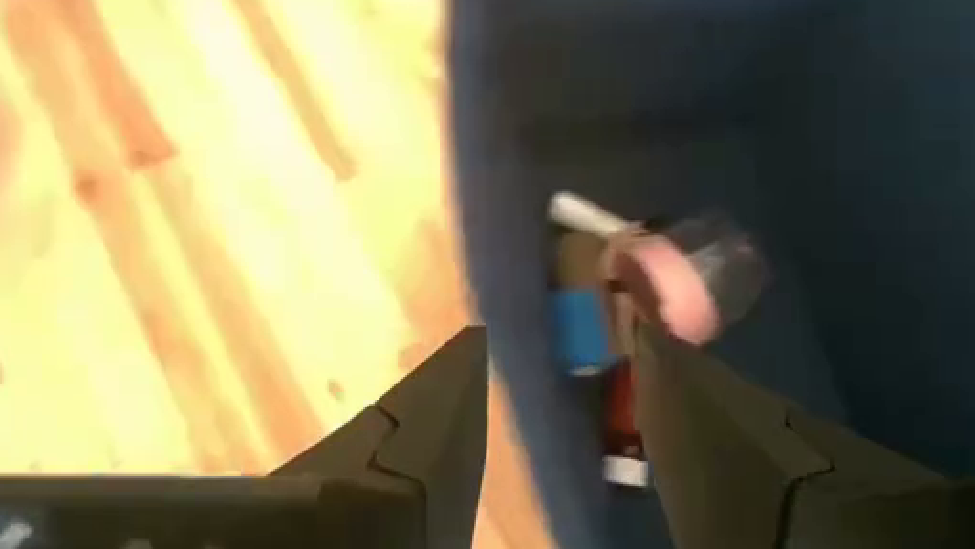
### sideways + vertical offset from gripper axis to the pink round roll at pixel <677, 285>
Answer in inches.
Move the gripper 4.3 inches to the right and 4.8 inches down.

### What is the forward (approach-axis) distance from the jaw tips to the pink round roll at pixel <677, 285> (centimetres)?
Approximately 29.4 centimetres.

